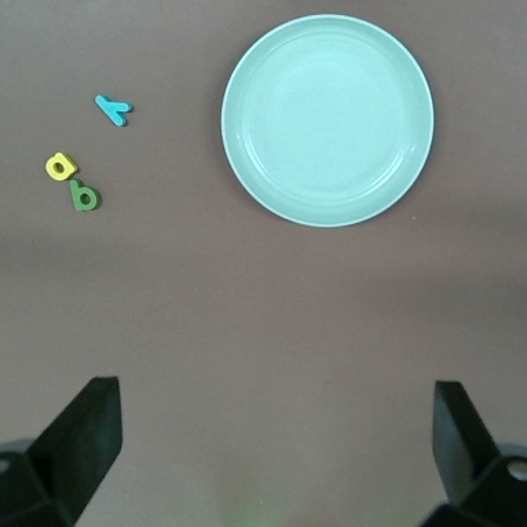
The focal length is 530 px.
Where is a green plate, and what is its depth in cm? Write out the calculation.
Position in the image: (328, 119)
Edge pixels: (232, 73), (423, 168)
Size in the image = sqrt((423 - 232)**2 + (168 - 73)**2) = 213 px
Actual size ~ 20.0 cm
Distance from the camera = focal length * actual size / size in the image = 530 * 20.0 / 213 = 49.8 cm
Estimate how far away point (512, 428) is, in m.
0.600
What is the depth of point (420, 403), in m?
0.594
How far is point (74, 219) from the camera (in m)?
0.549
